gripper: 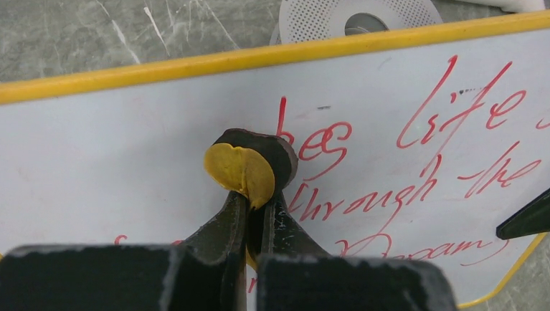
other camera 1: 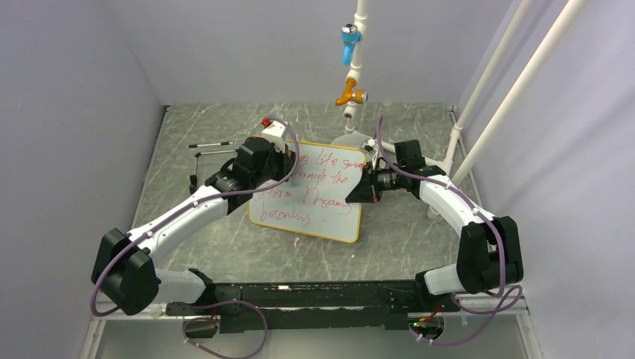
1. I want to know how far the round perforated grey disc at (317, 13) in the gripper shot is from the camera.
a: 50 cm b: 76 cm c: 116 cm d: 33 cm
d
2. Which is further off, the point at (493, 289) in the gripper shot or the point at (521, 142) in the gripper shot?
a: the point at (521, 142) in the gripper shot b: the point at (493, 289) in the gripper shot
b
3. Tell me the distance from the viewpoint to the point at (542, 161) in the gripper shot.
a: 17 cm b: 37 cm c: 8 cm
a
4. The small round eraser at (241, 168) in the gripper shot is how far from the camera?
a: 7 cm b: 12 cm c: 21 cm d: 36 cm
b
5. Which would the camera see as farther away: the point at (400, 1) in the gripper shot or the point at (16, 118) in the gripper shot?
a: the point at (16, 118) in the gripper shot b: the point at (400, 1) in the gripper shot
b
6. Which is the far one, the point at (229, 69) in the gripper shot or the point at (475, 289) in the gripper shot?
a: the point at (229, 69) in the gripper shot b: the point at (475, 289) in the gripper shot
b
